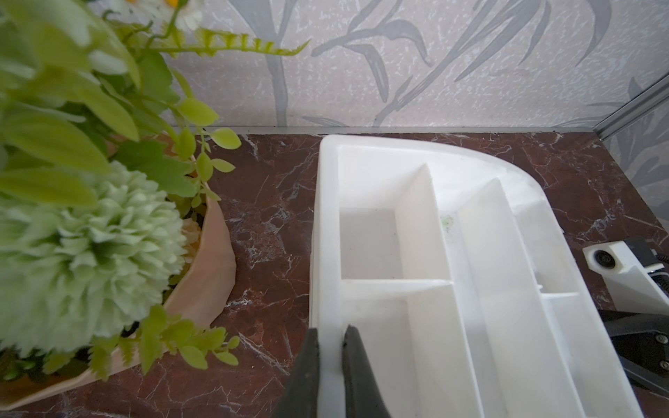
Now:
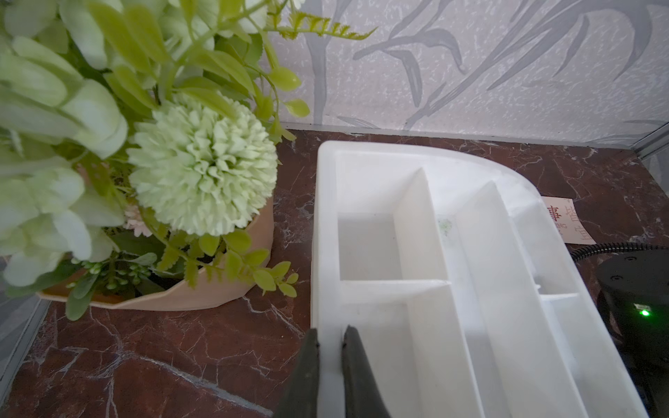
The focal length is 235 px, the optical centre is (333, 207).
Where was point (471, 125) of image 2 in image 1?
[441, 117]
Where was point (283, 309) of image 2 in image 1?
[252, 336]
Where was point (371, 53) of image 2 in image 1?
[331, 48]
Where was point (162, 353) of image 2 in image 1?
[117, 404]
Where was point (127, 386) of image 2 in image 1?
out of view
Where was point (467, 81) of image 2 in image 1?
[434, 73]
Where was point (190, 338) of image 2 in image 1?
[149, 382]
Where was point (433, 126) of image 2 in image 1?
[404, 120]
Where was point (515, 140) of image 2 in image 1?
[484, 130]
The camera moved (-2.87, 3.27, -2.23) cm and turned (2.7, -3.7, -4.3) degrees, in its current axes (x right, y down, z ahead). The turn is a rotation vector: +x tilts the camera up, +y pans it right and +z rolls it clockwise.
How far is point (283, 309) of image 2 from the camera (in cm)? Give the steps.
In image 1: (252, 336)
Lens distortion: small, but non-square pixels can throw off triangulation
Estimated depth: about 33.2 cm
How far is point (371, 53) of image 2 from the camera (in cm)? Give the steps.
In image 1: (331, 48)
Lens distortion: small, but non-square pixels can throw off triangulation
Estimated depth: about 40.8 cm
